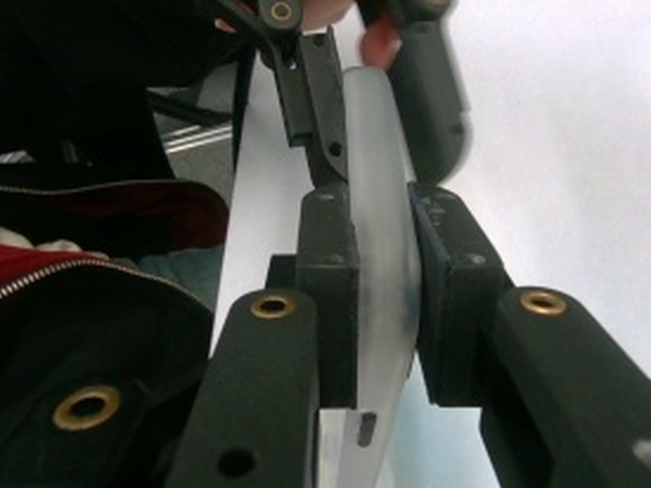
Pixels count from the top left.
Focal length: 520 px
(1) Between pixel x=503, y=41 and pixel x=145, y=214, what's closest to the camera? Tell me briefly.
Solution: Between pixel x=145, y=214 and pixel x=503, y=41, the nearer to the camera turns out to be pixel x=503, y=41.
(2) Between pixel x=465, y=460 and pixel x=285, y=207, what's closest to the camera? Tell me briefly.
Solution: Between pixel x=285, y=207 and pixel x=465, y=460, the nearer to the camera turns out to be pixel x=465, y=460.
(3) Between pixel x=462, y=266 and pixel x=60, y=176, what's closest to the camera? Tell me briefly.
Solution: Between pixel x=60, y=176 and pixel x=462, y=266, the nearer to the camera turns out to be pixel x=462, y=266.
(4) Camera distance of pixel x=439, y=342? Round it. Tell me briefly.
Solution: The depth of pixel x=439, y=342 is 8 cm.
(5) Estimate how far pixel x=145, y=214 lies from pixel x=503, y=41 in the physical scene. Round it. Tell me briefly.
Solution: The distance of pixel x=503, y=41 from pixel x=145, y=214 is about 28 cm.
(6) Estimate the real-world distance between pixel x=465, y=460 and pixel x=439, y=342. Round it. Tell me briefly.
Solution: The distance of pixel x=465, y=460 from pixel x=439, y=342 is about 15 cm.
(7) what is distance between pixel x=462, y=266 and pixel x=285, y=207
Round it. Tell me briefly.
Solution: The actual distance between pixel x=462, y=266 and pixel x=285, y=207 is close to 24 cm.
